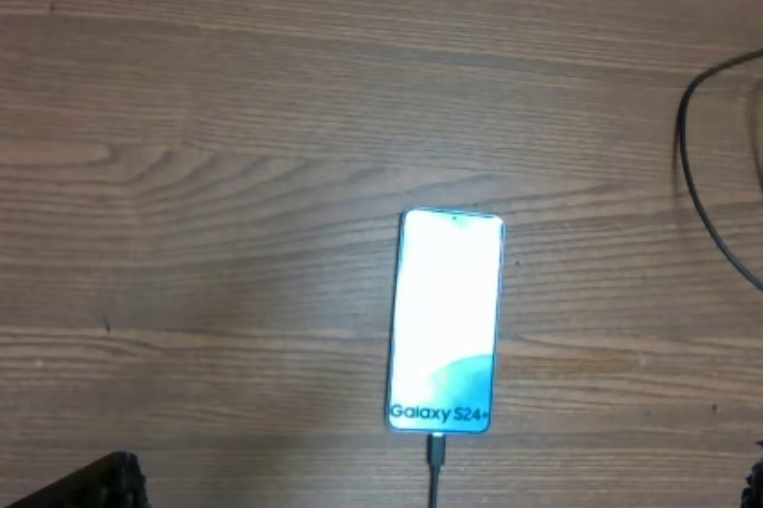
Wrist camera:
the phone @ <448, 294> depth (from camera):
42.0 cm
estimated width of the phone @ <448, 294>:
7.4 cm
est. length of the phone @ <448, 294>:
15.6 cm
